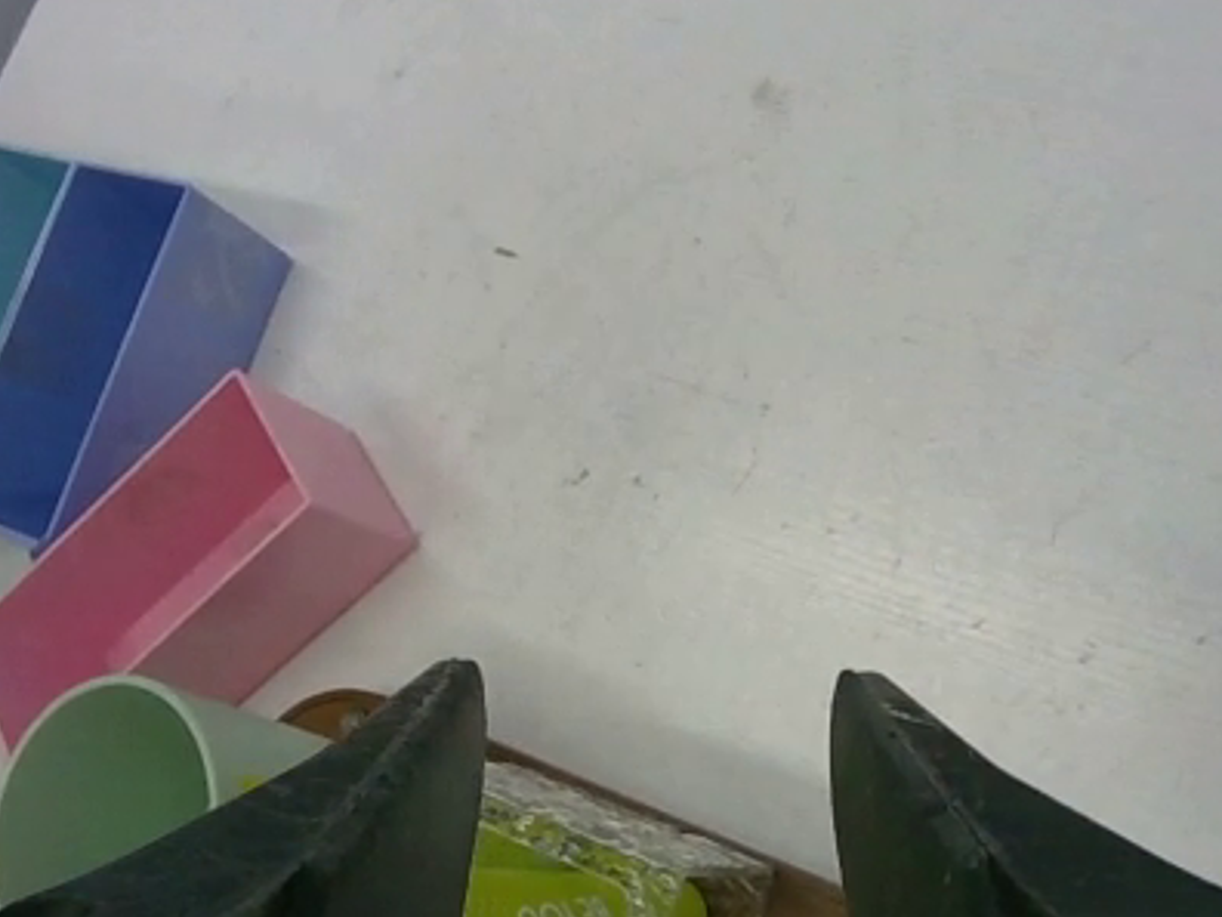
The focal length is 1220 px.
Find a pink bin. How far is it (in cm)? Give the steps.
Location: (192, 517)
Edge pixels: (97, 505), (265, 678)
Span in the image = sqrt((265 - 97)**2 + (678 - 505)**2) = 241 px
Real span ~ 9.7 cm
Depth = focal length * real span / span in the image = 1220 * 9.7 / 241 = 49.1 cm
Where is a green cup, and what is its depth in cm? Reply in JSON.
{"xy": [121, 761], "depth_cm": 38.7}
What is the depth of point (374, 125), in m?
0.58
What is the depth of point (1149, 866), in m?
0.09
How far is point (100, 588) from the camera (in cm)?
52.3
